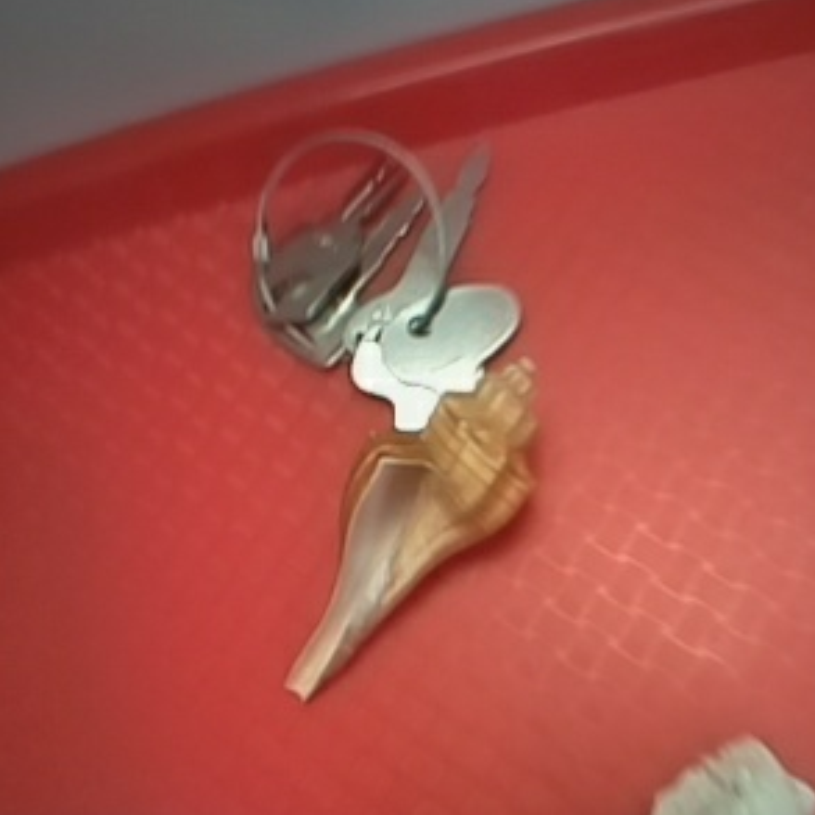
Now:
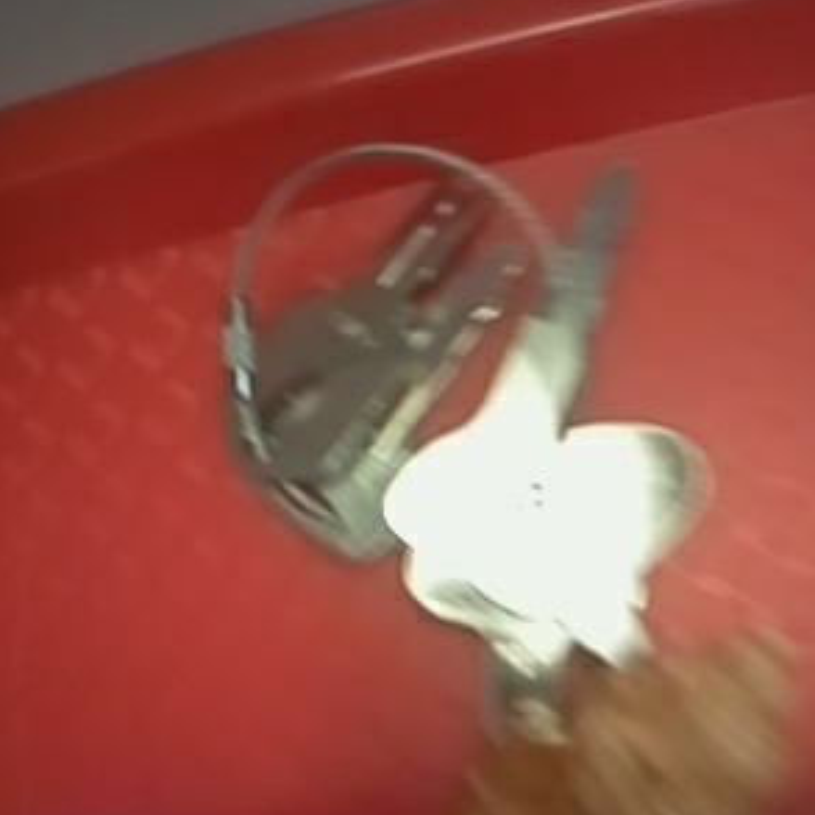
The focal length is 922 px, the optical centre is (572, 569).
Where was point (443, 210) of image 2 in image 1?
[379, 176]
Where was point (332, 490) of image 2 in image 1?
[313, 329]
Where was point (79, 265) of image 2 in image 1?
[171, 213]
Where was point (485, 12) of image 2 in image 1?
[399, 65]
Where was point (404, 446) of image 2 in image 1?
[354, 302]
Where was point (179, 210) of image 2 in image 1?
[229, 179]
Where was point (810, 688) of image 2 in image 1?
[580, 429]
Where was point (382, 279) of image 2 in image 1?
[343, 216]
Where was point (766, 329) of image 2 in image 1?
[560, 235]
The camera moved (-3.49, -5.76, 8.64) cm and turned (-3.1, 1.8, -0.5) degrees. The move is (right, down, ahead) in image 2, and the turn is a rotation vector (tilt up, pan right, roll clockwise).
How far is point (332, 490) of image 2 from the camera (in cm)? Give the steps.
In image 1: (313, 329)
Lens distortion: small
Without the rotation = (313, 329) rotated by (3.1, -1.8, 0.5) degrees = (279, 270)
Shift in y = 270 - 490 = -220 px
Pixels from centre = 270 - 569 = -299 px
Depth = (focal length · move down - pixels from centre · move ahead) / shift = (922 · (-5.76) - (-299) · 8.64) / (-220) = (-5310.72 - (-2583.36)) / (-220) = -2727.36 / (-220) = 12.4 cm
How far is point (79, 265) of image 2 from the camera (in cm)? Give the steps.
In image 1: (171, 213)
Lens distortion: too large to triangulate
Depth by eye ≈ 12.9 cm
